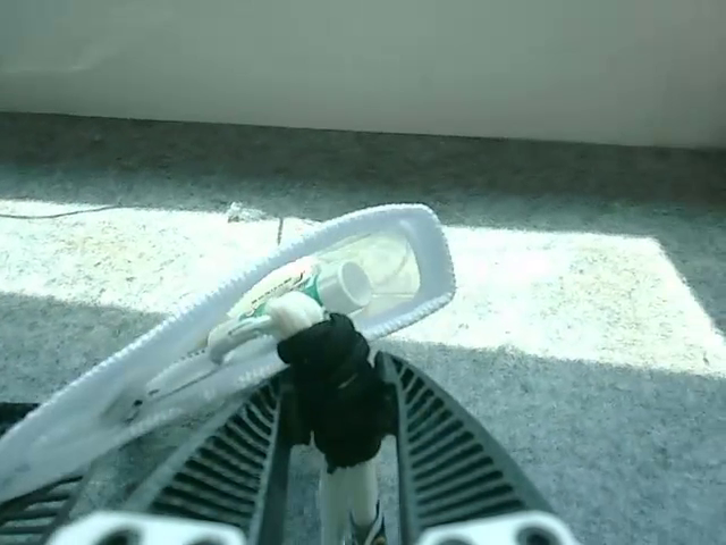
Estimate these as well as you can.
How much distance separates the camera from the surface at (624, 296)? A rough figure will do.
I'd say 34 centimeters.
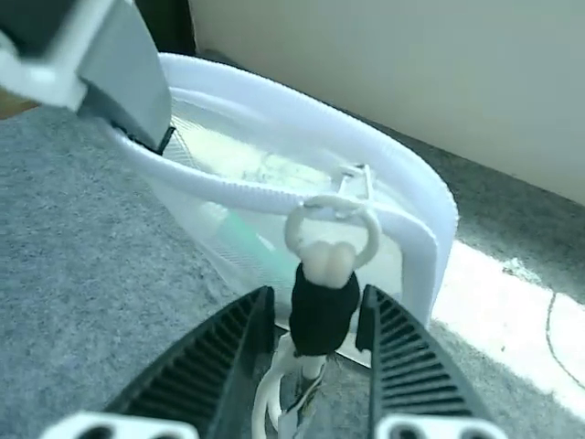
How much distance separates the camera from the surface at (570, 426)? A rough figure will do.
I'd say 25 centimeters.
